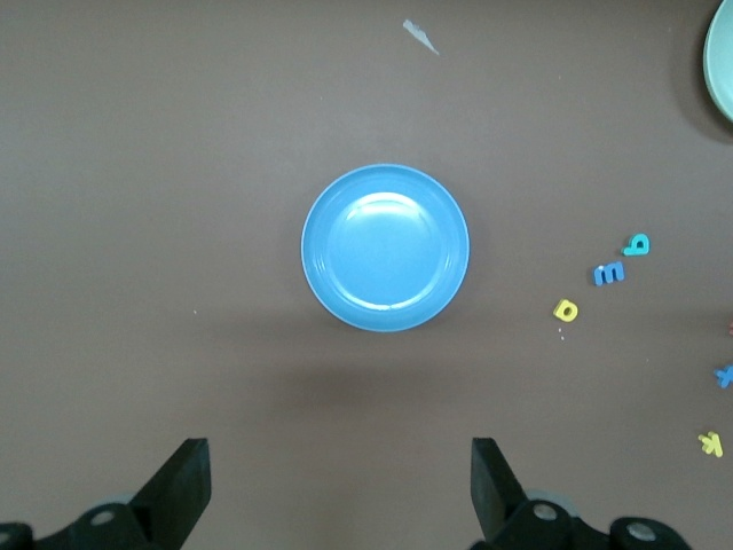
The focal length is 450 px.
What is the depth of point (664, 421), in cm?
58.3
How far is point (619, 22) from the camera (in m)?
0.517
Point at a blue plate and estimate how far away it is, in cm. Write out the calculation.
Location: (385, 234)
Opposite edges: (301, 248), (469, 248)
Size in pixels = 469 - 301 = 168 px
Real size: about 19.7 cm
Distance = focal length * real size / size in pixels = 450 * 19.7 / 168 = 52.8 cm
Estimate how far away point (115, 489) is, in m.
0.582
